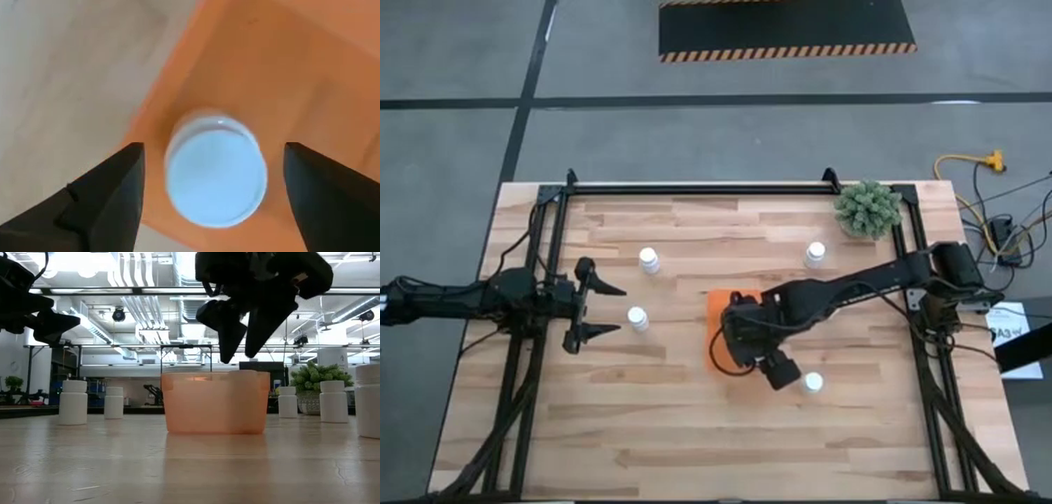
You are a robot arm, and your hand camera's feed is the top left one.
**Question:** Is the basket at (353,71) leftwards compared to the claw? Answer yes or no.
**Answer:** no

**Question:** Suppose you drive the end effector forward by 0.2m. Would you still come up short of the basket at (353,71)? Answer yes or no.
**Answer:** no

